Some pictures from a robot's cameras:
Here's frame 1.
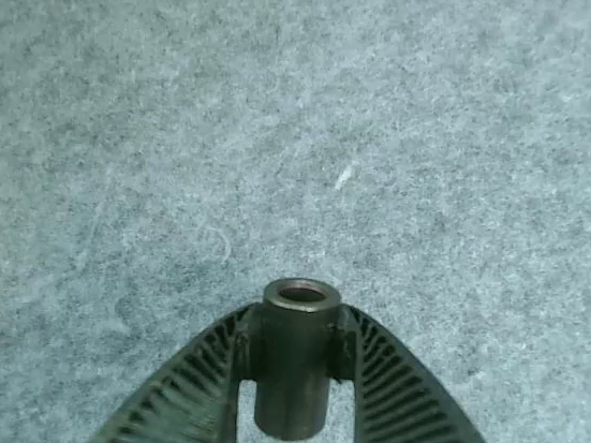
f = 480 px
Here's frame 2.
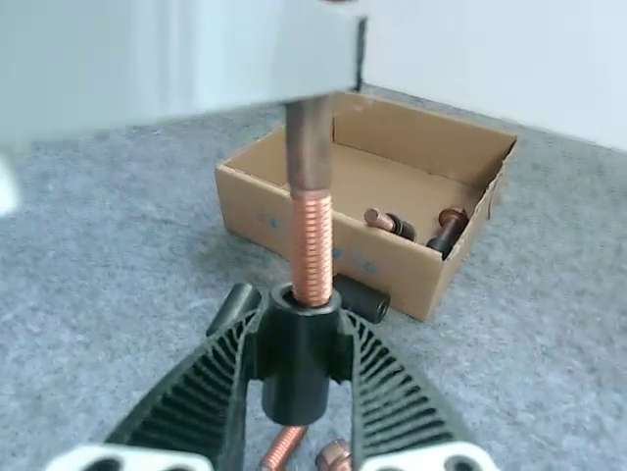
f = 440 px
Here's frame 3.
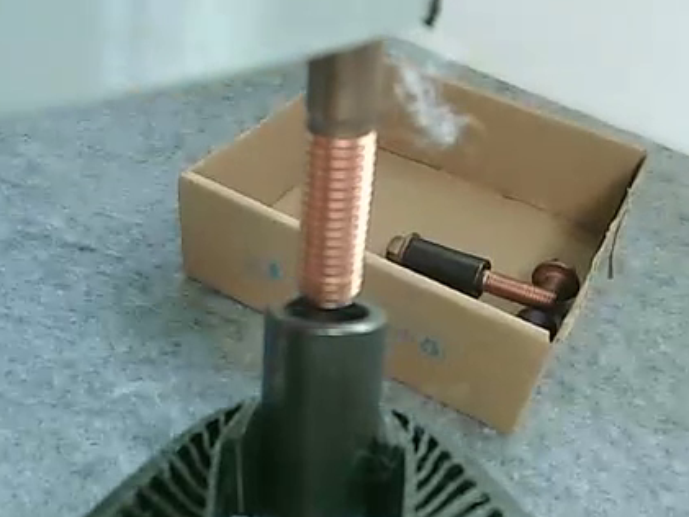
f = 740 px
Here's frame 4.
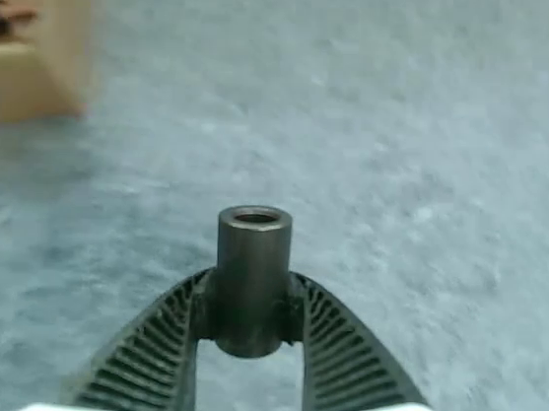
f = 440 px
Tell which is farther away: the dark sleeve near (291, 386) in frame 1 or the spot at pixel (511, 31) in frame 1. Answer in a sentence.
Ranking the dark sleeve near (291, 386) in frame 1 and the spot at pixel (511, 31) in frame 1 by depth, the farther comes out as the spot at pixel (511, 31) in frame 1.

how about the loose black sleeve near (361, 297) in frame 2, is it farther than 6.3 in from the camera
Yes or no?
Yes.

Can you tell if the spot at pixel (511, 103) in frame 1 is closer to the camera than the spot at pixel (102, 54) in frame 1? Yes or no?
Yes.

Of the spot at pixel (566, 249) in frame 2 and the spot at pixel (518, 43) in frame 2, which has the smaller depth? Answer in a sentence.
When the spot at pixel (566, 249) in frame 2 and the spot at pixel (518, 43) in frame 2 are compared by distance to the camera, the closer is the spot at pixel (566, 249) in frame 2.

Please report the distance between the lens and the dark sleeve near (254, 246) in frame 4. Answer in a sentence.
The range from the camera to the dark sleeve near (254, 246) in frame 4 is 4.1 in.

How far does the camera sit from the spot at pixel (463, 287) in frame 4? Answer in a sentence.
The distance from the camera to the spot at pixel (463, 287) in frame 4 is 7.9 in.

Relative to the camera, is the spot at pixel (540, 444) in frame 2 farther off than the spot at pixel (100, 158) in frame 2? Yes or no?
No.

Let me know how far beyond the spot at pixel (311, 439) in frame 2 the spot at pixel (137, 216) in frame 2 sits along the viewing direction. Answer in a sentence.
The depth of the spot at pixel (137, 216) in frame 2 exceeds that of the spot at pixel (311, 439) in frame 2 by 4.7 in.

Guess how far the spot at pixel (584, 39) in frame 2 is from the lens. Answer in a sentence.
The spot at pixel (584, 39) in frame 2 sits 14.5 in from the camera.

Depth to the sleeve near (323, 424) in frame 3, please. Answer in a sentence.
The sleeve near (323, 424) in frame 3 is at a depth of 4.1 in.

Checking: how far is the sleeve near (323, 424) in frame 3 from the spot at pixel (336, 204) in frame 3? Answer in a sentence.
The distance of the sleeve near (323, 424) in frame 3 from the spot at pixel (336, 204) in frame 3 is about 1.2 in.

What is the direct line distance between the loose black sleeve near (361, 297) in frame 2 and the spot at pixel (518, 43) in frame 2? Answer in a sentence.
The estimated distance from the spot at pixel (518, 43) in frame 2 to the loose black sleeve near (361, 297) in frame 2 is 11.7 in.

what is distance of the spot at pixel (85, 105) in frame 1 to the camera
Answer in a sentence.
The z-distance from the camera to the spot at pixel (85, 105) in frame 1 is 8.6 in.

